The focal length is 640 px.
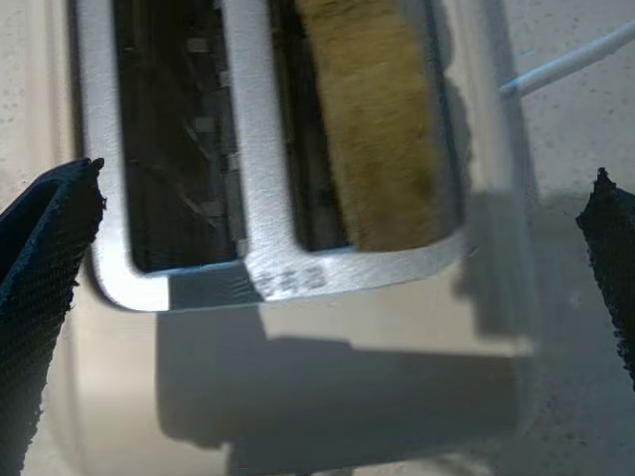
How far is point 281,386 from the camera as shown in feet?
0.501

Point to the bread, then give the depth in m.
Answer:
[360,64], 0.105 m

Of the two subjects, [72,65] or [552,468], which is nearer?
[72,65]

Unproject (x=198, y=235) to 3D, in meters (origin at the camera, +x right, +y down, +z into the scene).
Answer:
(-0.031, -0.001, 0.166)

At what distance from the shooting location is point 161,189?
166 mm

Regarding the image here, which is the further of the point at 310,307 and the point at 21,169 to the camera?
the point at 21,169

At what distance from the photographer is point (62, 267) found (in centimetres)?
10.6

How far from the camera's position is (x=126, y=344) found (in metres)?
0.152

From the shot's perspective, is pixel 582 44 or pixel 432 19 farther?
pixel 582 44

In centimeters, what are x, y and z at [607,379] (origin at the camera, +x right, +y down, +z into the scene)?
(13.7, 6.7, 31.5)

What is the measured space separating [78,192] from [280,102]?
0.070 m

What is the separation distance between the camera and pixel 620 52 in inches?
13.25

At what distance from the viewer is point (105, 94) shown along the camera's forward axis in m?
0.165

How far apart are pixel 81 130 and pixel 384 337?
0.092 m

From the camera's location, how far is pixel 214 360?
153 millimetres

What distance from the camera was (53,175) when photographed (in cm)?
11.2

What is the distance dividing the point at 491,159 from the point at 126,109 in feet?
0.307

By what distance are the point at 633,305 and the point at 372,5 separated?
0.066 m
